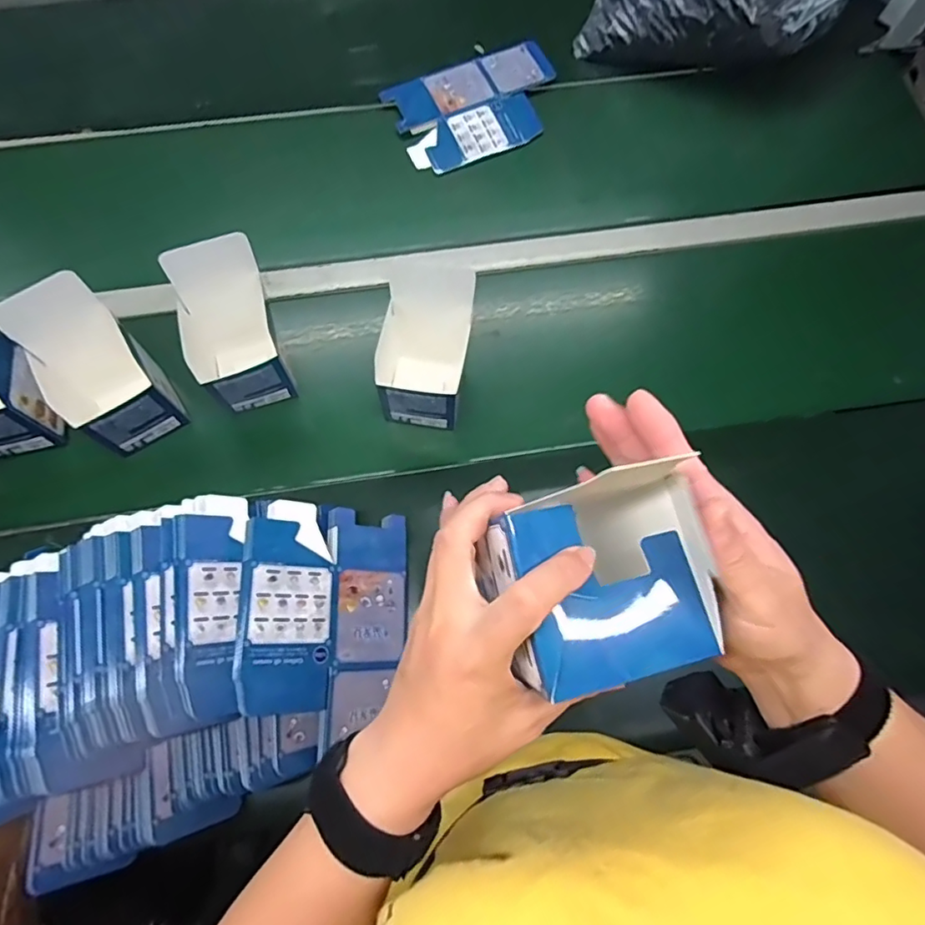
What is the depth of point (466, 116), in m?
0.768
